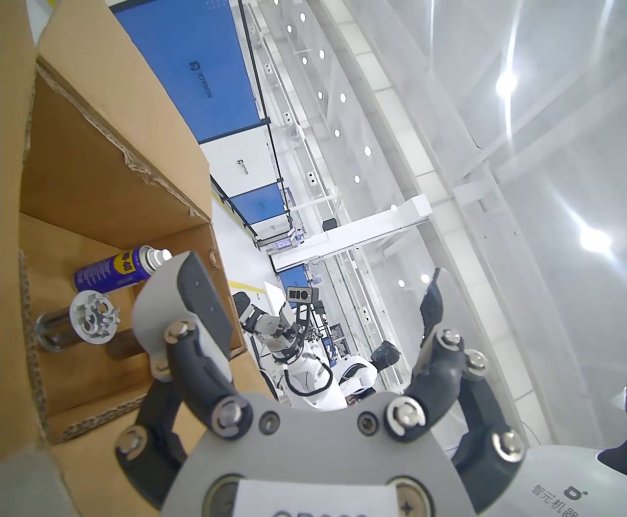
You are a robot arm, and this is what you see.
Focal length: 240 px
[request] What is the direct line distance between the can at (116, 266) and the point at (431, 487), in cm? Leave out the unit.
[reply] 36.9
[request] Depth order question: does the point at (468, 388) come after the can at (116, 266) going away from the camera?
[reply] no
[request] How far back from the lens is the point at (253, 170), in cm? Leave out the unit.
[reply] 356.9
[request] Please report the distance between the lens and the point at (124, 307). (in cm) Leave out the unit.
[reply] 35.1
